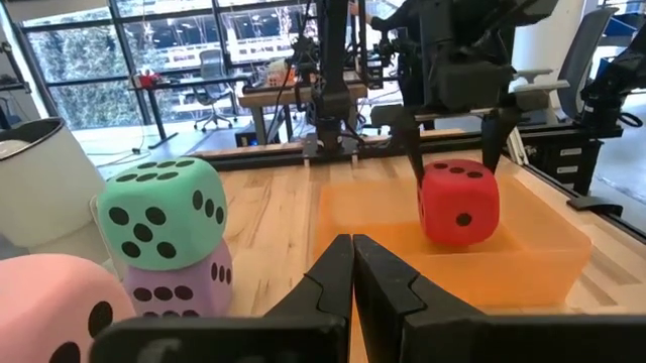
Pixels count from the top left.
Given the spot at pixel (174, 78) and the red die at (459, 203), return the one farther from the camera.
the spot at pixel (174, 78)
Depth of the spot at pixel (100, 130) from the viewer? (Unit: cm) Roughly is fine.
451 cm
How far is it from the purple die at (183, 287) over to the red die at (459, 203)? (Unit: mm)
289 mm
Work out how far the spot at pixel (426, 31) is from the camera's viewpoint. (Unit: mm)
349 mm
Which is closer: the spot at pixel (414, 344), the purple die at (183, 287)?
the spot at pixel (414, 344)
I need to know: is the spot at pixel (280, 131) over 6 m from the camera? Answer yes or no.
no
